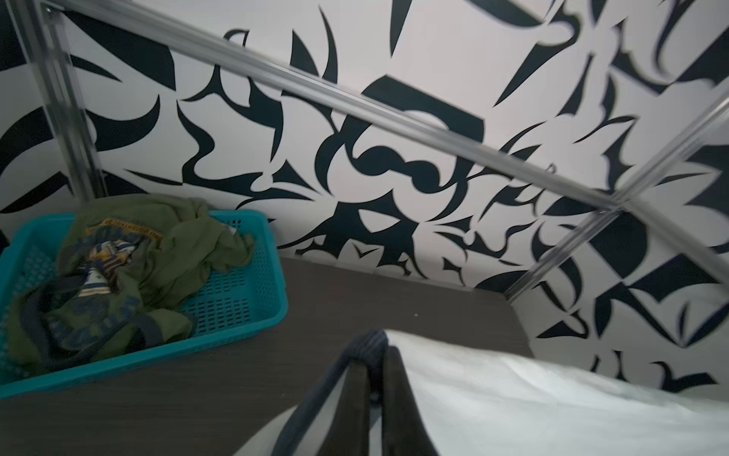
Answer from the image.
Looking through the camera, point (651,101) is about 54.5 cm away.
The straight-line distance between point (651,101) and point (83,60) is 106.8 cm.
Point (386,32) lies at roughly 42.4 cm from the camera.
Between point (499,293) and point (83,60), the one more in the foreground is point (83,60).
